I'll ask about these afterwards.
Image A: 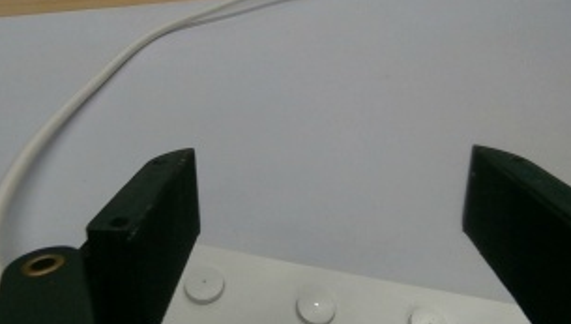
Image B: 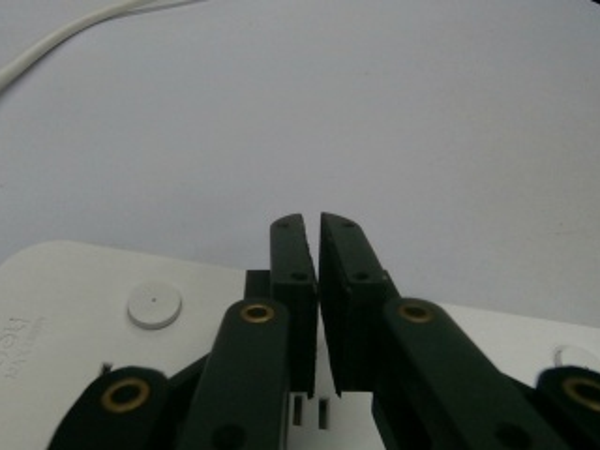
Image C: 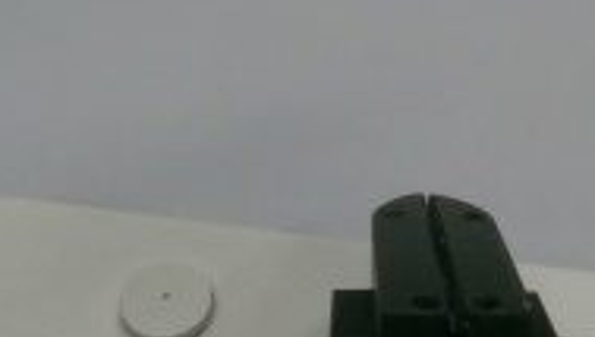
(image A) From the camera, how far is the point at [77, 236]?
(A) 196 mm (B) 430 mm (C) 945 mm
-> (A) 196 mm
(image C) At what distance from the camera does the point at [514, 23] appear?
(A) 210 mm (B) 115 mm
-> (A) 210 mm
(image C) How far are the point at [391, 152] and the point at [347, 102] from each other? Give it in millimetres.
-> 21 mm
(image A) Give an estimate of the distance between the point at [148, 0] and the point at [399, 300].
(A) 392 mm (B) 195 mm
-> (A) 392 mm
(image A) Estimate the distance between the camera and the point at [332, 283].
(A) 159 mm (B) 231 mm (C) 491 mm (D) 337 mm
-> (A) 159 mm
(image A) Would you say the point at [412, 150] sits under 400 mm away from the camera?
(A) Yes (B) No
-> (A) Yes
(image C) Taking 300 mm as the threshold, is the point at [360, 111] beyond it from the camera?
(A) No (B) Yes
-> (A) No
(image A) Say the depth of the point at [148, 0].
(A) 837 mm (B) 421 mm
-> (B) 421 mm
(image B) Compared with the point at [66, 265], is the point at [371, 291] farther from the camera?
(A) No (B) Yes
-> (A) No
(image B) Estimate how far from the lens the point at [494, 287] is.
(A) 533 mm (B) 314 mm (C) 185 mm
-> (C) 185 mm
